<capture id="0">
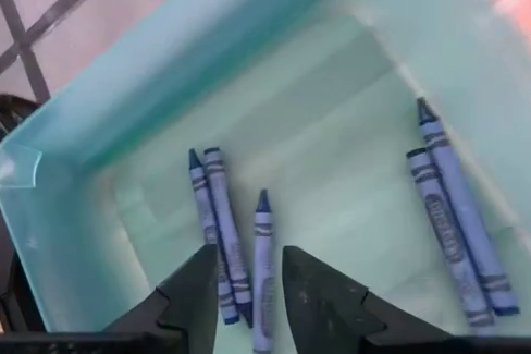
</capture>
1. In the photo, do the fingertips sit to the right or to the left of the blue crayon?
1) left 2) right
1)
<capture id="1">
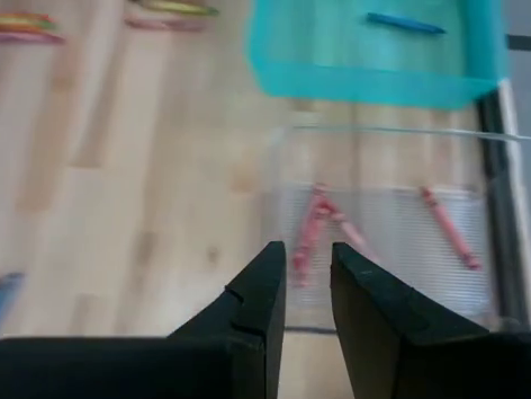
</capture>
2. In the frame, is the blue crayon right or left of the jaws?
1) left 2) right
2)
